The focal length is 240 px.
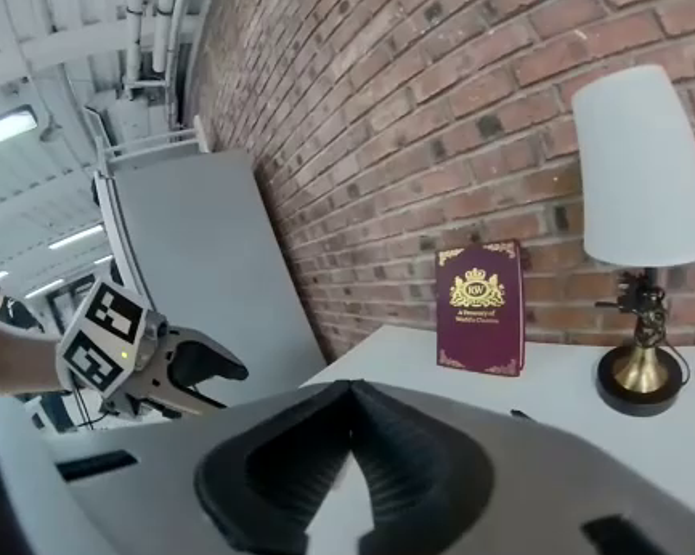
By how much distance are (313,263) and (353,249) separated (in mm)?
257

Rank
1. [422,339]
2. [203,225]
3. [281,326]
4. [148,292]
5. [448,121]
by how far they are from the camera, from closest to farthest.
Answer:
[448,121] < [422,339] < [148,292] < [203,225] < [281,326]

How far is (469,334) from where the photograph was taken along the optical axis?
1.292 feet

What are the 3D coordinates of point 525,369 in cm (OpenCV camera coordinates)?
(30.1, 16.1, 34.6)

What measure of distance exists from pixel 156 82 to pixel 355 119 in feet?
6.013

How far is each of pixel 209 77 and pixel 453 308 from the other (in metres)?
1.691

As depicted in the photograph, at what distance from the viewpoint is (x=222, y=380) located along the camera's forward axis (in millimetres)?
764

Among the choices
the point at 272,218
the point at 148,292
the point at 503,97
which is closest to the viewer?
the point at 503,97

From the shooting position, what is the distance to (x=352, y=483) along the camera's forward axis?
0.282 meters

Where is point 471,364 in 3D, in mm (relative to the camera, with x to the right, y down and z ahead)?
(215, 155, 386)

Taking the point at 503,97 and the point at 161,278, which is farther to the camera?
the point at 161,278

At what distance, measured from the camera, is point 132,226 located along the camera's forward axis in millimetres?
609

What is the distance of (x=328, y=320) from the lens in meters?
1.010

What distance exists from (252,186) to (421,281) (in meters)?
0.723

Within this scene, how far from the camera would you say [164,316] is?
0.224 meters

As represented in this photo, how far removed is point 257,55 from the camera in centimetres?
65.7

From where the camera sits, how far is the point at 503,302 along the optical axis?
1.150ft

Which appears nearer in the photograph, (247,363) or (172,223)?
(172,223)

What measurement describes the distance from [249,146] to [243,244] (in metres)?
0.482

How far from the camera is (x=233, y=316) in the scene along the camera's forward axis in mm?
807

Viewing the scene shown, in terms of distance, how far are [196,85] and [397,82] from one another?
1.721 meters

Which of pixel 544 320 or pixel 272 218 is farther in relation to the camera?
pixel 272 218

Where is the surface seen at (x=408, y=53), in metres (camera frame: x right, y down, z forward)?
(0.116, -0.423, 0.346)
